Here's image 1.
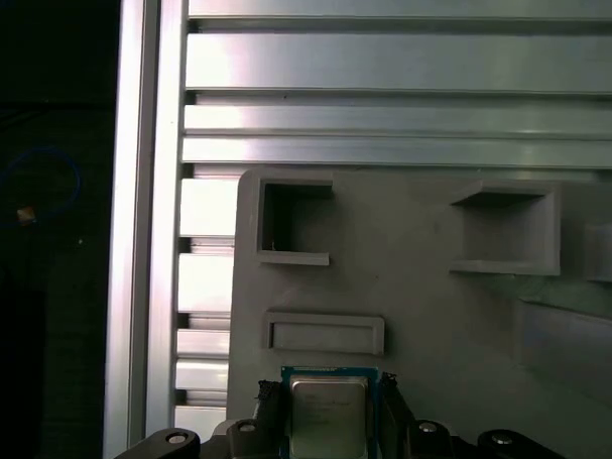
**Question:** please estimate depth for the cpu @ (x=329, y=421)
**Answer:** 5.7 inches

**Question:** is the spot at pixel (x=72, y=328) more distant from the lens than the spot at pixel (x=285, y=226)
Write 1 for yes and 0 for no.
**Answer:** 1

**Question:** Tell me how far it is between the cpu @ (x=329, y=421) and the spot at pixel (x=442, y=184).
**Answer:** 5.0 inches

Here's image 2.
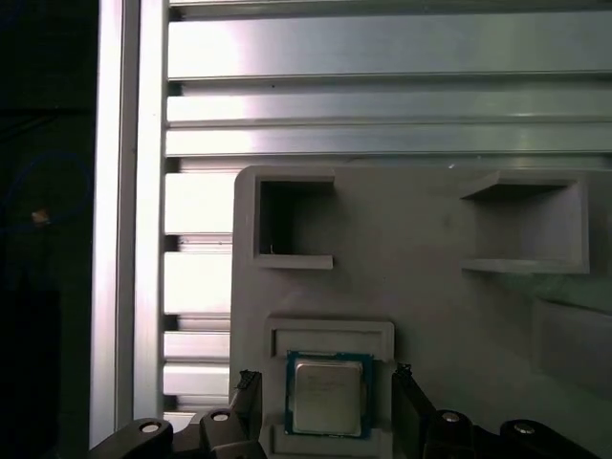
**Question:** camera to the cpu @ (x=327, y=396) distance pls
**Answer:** 6.5 inches

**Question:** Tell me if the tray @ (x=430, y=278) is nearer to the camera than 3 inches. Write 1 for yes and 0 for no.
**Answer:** 0

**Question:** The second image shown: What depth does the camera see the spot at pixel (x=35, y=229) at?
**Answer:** 42.0 inches

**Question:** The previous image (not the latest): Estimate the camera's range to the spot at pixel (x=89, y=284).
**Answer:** 42.0 inches

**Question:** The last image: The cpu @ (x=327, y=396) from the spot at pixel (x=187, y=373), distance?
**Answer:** 2.9 inches

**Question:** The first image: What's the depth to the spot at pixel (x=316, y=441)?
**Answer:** 5.7 inches

